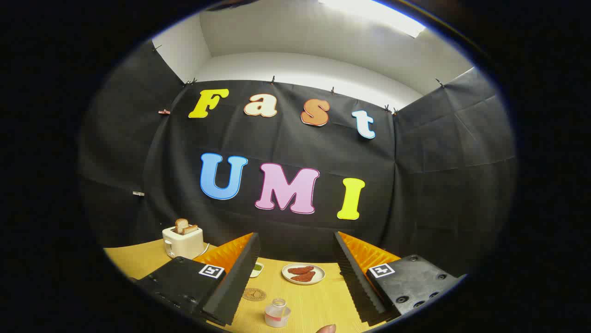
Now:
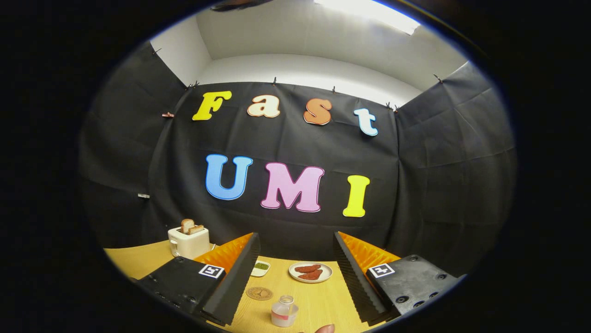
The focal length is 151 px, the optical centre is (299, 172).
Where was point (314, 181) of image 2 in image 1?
[309, 182]
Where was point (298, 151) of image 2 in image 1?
[294, 152]
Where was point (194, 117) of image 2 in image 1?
[190, 115]
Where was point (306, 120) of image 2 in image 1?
[303, 121]
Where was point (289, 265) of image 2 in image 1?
[282, 266]
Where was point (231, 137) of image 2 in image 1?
[227, 136]
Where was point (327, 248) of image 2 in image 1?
[321, 249]
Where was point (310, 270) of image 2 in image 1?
[303, 271]
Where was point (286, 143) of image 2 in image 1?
[282, 144]
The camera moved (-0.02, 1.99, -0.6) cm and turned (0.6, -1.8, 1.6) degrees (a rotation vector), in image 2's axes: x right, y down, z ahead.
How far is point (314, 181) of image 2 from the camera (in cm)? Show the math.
Match in image 1: (309, 182)
Lens distortion: small
With the camera's turn undone = (309, 182) rotated by (-0.6, 1.8, -1.6) degrees = (314, 183)
Disparity in y = 183 - 181 = 2 px, too small to triangulate
Estimated depth ≈ 87.6 cm
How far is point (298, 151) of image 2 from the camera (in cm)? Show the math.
Match in image 1: (294, 152)
Lens distortion: small
With the camera's turn undone = (294, 152) rotated by (-0.6, 1.8, -1.6) degrees = (298, 154)
Disparity in y = 154 - 151 = 3 px, too small to triangulate
Estimated depth ≈ 91.4 cm
